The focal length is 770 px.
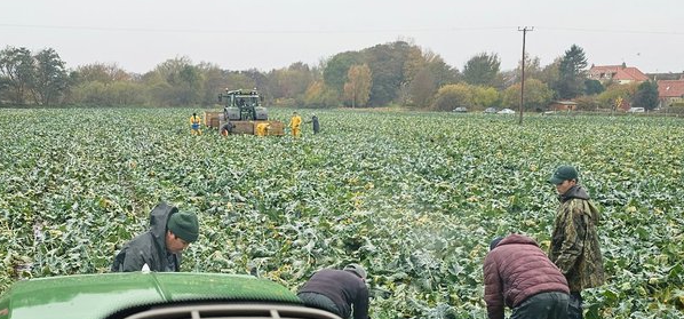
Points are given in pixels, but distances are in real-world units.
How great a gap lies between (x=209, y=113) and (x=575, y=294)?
3325cm

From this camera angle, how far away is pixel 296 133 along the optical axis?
1373 inches

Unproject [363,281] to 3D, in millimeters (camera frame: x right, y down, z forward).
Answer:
(152, 934, 5908)

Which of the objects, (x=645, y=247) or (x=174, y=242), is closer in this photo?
(x=174, y=242)

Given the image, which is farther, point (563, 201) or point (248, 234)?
point (248, 234)

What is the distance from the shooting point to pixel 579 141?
36855 mm

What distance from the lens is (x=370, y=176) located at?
814 inches

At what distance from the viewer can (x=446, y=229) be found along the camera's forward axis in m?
13.0

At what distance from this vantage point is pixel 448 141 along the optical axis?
35.7m

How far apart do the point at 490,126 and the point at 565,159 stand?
23.7 meters

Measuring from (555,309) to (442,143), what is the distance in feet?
93.7

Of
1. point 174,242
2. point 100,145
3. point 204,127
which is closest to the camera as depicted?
point 174,242

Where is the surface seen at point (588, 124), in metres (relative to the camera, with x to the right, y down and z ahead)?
(16.71, -2.36, 56.10)

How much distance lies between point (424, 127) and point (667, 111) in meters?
39.5

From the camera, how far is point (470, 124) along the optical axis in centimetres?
5370

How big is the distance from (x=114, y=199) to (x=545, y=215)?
849 centimetres

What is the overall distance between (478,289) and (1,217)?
8899 millimetres

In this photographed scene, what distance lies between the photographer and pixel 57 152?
27180 millimetres

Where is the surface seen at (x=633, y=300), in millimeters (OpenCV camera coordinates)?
(3134, 1547, 8851)

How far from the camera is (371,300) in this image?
865 centimetres

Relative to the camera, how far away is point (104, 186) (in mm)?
18229

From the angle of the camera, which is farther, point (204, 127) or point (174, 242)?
point (204, 127)

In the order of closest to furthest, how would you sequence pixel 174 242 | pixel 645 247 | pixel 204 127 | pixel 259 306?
pixel 259 306, pixel 174 242, pixel 645 247, pixel 204 127
